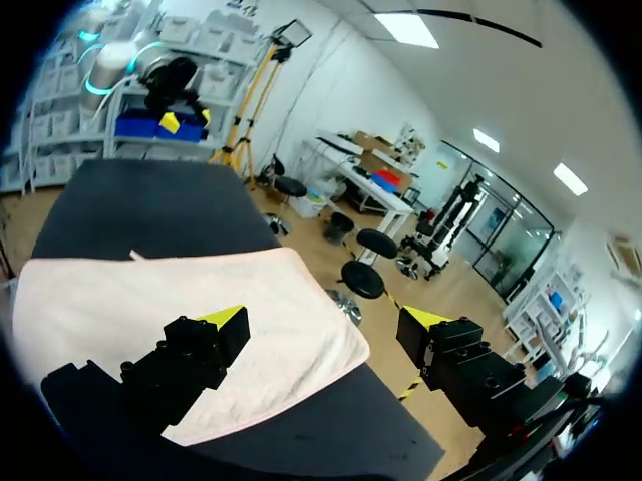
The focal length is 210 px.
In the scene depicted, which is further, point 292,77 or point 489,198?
point 489,198

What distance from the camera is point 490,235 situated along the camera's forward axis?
331.0cm

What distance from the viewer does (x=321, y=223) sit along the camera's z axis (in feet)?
7.489

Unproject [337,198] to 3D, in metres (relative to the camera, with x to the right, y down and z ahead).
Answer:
(0.160, -0.542, 2.884)

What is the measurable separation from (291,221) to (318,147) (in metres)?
0.823

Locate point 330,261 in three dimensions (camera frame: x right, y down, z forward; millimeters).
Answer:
(40, 201, 1854)

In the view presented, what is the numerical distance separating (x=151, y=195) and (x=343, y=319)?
0.595m

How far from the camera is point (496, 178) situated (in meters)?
3.125

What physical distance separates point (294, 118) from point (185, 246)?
215.4 centimetres

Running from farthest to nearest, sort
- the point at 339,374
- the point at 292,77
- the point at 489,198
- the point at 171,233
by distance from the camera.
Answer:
the point at 489,198 > the point at 292,77 > the point at 171,233 > the point at 339,374

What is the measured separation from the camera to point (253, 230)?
533mm

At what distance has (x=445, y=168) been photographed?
384.5cm

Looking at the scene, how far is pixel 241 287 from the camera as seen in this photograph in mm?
378

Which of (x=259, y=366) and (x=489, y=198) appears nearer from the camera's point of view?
(x=259, y=366)

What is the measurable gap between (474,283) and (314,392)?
13.828 ft

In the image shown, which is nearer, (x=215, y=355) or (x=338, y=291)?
(x=215, y=355)

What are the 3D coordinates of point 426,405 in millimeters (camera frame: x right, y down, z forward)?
(717, 1189, 1017)

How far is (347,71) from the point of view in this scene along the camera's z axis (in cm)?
192.0

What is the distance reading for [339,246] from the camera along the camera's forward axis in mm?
2106

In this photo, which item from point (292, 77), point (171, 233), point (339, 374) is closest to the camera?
point (339, 374)

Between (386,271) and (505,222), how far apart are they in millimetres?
3060

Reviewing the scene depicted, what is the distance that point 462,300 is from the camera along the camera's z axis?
8.150 feet

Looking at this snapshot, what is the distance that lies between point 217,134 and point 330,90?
1371 millimetres
